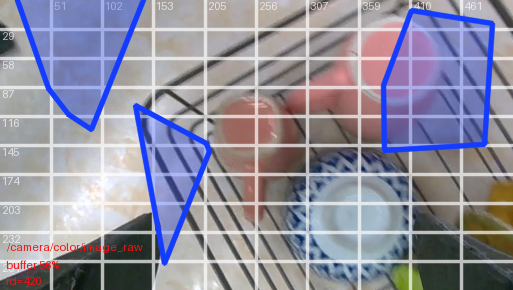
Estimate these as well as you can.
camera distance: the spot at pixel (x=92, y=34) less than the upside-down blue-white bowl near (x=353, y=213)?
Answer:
No
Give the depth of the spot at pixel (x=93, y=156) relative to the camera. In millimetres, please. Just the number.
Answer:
414
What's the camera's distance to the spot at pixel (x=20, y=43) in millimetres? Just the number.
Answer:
438
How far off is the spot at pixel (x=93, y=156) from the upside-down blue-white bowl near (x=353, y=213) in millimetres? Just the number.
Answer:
252
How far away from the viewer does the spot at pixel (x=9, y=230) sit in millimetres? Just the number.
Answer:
417
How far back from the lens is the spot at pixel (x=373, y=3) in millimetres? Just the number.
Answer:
394
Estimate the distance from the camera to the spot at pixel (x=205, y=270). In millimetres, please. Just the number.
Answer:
387
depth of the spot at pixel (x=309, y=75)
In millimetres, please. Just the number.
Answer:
396
